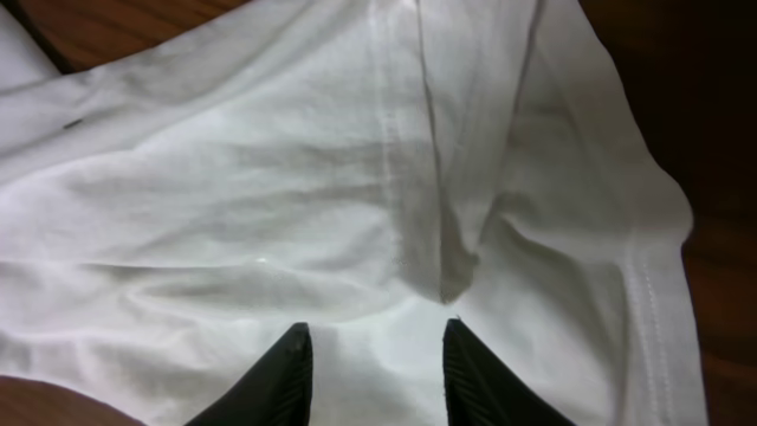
**Question:** How far must the arm move sideways so the gripper is aligned with the white cloth near (361,167), in mm?
**Answer:** Left: 7mm.

**Question:** how far is the white cloth near (361,167) in front of gripper along the direction its pointing
Options: 92mm | 61mm
**Answer:** 92mm

**Question:** Vertical offset of the white cloth near (361,167) w.r.t. gripper axis, gripper frame. (Unit: mm)
**Answer:** Up: 18mm.

